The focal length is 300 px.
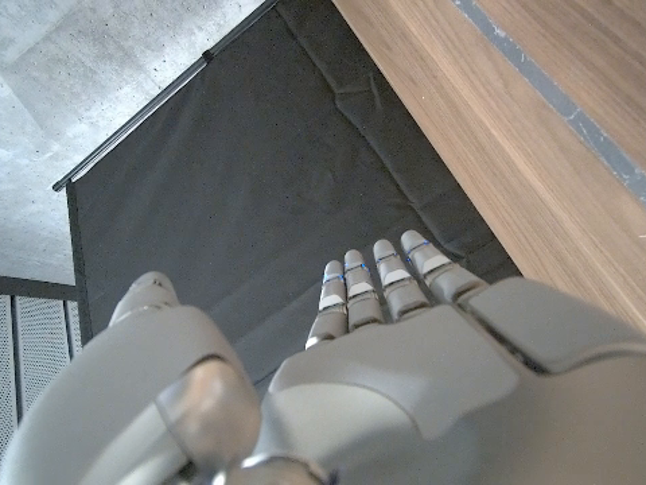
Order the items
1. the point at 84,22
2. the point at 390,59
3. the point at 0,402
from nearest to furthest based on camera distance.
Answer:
the point at 390,59
the point at 84,22
the point at 0,402

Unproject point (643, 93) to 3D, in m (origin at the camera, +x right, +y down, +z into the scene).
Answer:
(0.191, -0.081, 0.180)

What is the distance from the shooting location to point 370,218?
0.545 m

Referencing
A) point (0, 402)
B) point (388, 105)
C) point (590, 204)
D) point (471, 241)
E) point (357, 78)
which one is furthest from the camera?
point (0, 402)

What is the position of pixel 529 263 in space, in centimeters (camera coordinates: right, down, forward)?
(28.4, 2.7, 41.0)

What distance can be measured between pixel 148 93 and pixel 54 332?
3.602 ft

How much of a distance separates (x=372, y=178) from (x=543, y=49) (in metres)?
0.344

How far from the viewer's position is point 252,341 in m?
0.557

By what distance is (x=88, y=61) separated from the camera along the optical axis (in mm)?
790

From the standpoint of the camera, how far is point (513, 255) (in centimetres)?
44.0

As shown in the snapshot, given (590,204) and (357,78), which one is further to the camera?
(357,78)

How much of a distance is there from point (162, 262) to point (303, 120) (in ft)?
1.428

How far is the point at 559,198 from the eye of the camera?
0.292 metres

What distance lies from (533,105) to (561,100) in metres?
0.033

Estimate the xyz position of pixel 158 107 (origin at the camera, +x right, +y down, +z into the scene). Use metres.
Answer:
(-0.465, -0.350, 0.855)

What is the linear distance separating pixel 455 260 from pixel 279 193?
0.360 meters

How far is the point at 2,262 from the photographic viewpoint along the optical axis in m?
1.181

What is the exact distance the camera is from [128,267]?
2.362ft

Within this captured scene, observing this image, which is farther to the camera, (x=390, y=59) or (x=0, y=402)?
(x=0, y=402)

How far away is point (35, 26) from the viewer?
69.7 cm

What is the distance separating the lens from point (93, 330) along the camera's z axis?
70.3 centimetres

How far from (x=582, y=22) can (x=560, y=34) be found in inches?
0.69

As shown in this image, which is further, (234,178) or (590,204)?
(234,178)
